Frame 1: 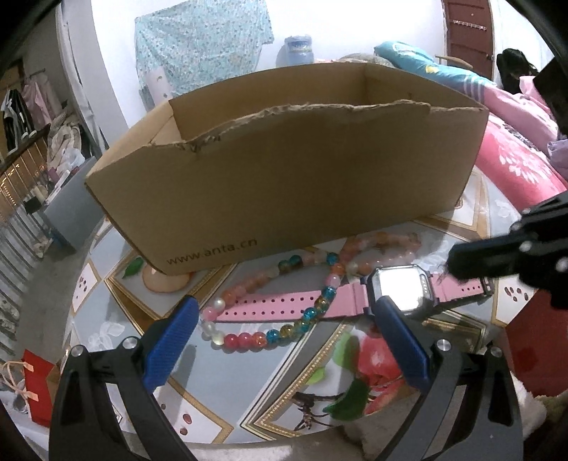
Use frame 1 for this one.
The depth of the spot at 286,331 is five inches.
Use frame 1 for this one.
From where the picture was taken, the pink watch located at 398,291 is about five inches away.
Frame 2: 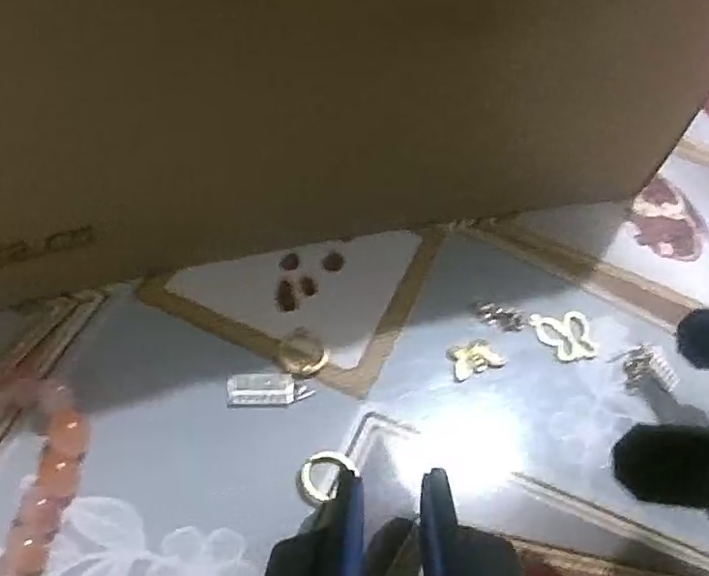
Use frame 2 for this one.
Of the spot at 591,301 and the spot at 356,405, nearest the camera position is the spot at 356,405.
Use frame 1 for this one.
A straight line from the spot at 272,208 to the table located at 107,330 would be seven inches long.
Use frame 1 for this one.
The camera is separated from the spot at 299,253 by seven inches.
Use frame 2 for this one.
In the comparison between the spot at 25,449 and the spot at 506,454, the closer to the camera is the spot at 25,449.
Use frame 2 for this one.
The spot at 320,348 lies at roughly six inches from the camera.
